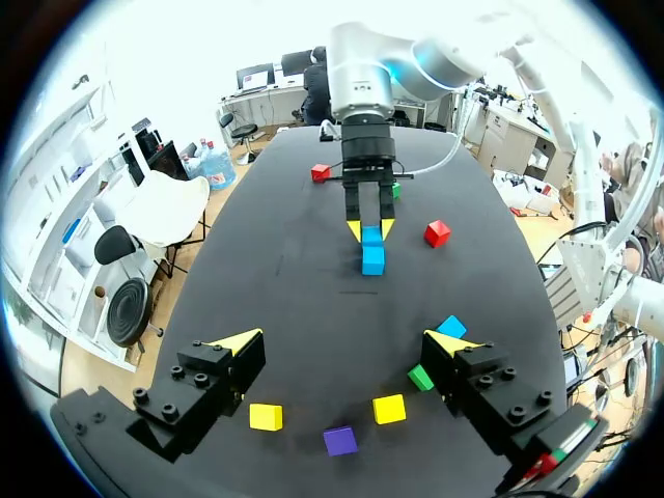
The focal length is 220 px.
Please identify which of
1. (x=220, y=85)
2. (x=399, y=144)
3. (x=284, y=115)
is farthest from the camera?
(x=284, y=115)

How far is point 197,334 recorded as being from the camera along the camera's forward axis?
0.265m

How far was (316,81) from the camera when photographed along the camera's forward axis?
1.431 m

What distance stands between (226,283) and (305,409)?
229 mm

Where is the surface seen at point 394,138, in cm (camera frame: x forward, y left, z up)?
(62.8, -17.1, 37.6)

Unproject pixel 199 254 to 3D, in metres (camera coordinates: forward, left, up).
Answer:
(0.363, 0.279, -0.002)

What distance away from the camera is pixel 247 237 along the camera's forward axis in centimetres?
38.5

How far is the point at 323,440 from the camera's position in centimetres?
18.5

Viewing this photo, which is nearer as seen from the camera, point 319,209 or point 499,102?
point 319,209

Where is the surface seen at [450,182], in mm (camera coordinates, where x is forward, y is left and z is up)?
(475, -270, 178)

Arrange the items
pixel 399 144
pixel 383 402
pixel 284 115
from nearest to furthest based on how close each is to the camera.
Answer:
pixel 383 402
pixel 399 144
pixel 284 115

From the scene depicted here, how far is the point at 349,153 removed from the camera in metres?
0.252

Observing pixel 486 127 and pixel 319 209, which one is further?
pixel 486 127

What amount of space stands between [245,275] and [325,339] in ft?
0.553

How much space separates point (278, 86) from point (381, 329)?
2697 mm

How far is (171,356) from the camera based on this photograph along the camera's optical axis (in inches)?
9.32

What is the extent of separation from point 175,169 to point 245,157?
92.3 cm

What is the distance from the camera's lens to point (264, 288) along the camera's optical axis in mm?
317

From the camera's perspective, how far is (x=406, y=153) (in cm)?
56.2

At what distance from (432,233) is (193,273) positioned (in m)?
0.431

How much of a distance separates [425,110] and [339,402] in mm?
2859

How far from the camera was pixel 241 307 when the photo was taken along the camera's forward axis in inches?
11.66

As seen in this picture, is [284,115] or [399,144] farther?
[284,115]
